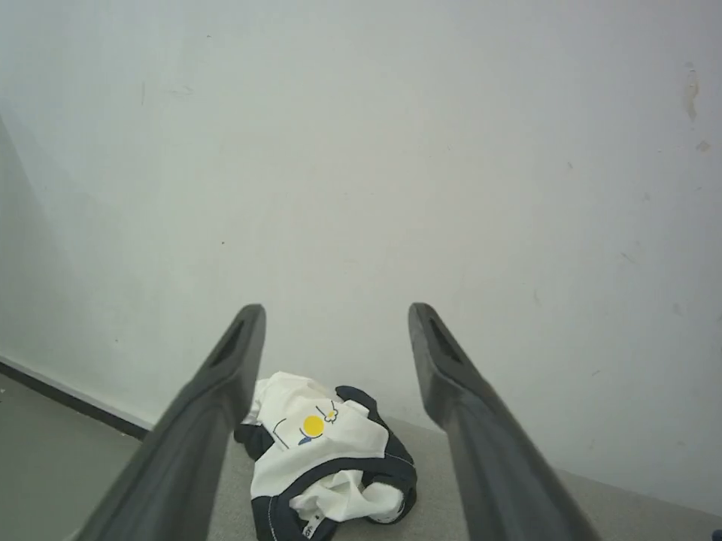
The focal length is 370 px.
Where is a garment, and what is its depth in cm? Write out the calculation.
Position in the image: (336, 476)
Edge pixels: (255, 466), (394, 435)
Size in pixels = √((394 − 255)² + (466 − 435)²) = 142 px
Real size ≈ 14.3 cm
Distance from the camera = focal length × real size ÷ size in pixels = 370 × 14.3 ÷ 142 = 37.3 cm
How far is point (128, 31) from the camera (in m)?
0.803
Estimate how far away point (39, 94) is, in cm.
92.1
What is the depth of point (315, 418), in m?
0.414
